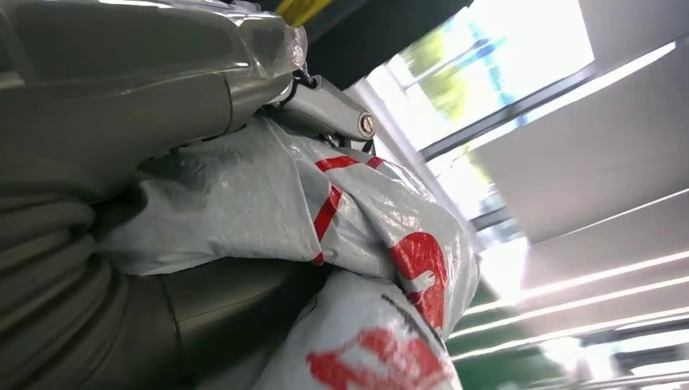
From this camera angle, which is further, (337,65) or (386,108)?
(386,108)

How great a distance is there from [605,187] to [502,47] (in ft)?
4.928

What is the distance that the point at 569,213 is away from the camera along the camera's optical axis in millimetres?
3202

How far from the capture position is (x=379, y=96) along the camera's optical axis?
10.470 feet

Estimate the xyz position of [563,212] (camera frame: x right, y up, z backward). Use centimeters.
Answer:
(201.7, -13.0, -322.1)

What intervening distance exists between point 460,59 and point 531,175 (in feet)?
3.963

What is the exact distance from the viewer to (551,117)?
2735mm

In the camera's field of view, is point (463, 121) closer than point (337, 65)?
No

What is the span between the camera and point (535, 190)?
10.388 ft

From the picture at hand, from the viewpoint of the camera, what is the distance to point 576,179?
117.60 inches

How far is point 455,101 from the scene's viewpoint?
2991 mm

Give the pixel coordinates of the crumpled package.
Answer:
(325,211)

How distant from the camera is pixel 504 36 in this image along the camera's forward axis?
2549mm

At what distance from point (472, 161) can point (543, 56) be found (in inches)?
39.28

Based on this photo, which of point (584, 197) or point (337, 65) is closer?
point (337, 65)

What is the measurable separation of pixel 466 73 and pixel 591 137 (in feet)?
3.598

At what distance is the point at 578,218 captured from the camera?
10.522ft

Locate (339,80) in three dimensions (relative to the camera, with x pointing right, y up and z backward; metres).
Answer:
(-0.006, 0.111, -0.328)
